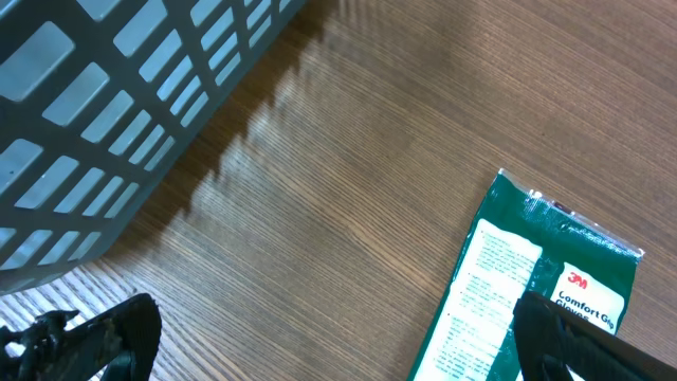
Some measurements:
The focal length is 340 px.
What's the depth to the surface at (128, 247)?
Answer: 25.7 centimetres.
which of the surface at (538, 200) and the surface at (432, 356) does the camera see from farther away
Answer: The surface at (538, 200).
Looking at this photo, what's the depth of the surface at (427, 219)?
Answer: 27.7 centimetres.
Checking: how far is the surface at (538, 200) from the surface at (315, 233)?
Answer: 18.5 centimetres.
